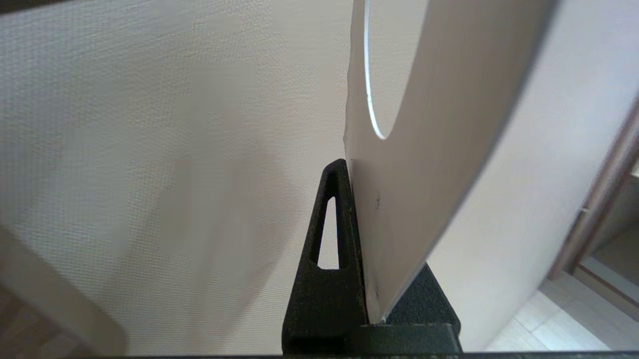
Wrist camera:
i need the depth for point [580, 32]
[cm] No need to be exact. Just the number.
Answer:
44
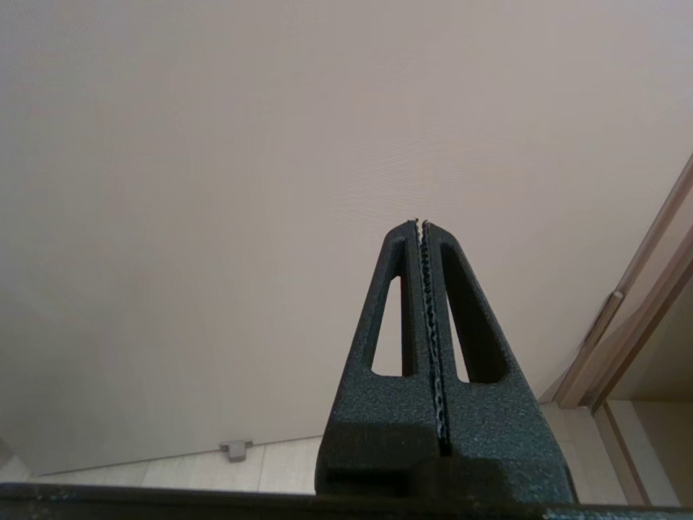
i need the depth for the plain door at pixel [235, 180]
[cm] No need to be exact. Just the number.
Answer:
41
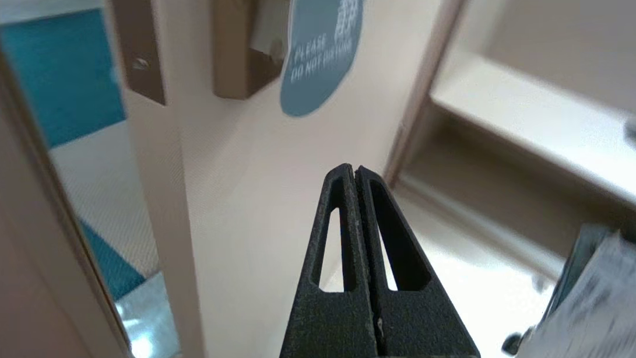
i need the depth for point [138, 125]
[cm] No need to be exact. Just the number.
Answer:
23
